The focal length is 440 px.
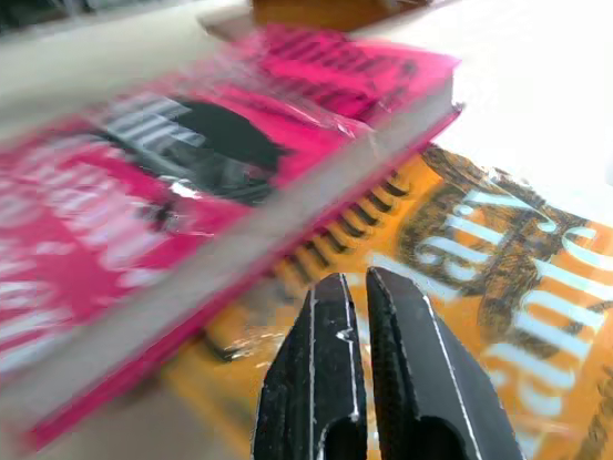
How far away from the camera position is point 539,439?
0.107 m

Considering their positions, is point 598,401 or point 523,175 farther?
point 523,175

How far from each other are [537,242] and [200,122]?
0.476ft

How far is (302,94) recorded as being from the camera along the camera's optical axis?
7.98 inches

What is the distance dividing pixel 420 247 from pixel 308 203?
1.75 inches

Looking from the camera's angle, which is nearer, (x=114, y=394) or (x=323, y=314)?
(x=323, y=314)

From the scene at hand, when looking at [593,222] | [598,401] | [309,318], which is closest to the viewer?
[309,318]

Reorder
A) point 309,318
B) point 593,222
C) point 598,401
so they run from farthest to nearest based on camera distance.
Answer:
point 593,222
point 598,401
point 309,318

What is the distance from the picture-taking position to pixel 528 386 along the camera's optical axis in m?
0.117

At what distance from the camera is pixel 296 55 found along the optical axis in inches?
9.35

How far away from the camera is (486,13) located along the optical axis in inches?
14.97

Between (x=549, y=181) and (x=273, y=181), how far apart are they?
0.113m

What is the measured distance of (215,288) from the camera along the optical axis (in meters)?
0.145

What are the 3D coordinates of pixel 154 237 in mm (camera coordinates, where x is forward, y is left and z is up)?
(140, 49, -3)

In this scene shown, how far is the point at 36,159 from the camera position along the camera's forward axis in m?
0.186

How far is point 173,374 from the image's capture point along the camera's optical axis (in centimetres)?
14.2

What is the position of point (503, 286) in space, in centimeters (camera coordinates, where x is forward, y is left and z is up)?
(14.1, -6.5, -1.9)

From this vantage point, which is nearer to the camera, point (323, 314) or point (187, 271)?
point (323, 314)

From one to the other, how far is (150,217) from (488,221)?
12.3 centimetres

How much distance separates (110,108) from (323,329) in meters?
0.189

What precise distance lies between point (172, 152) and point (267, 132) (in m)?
0.040

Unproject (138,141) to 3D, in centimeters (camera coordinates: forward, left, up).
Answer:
(18.8, 7.2, 3.8)

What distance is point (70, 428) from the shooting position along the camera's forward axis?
0.121m
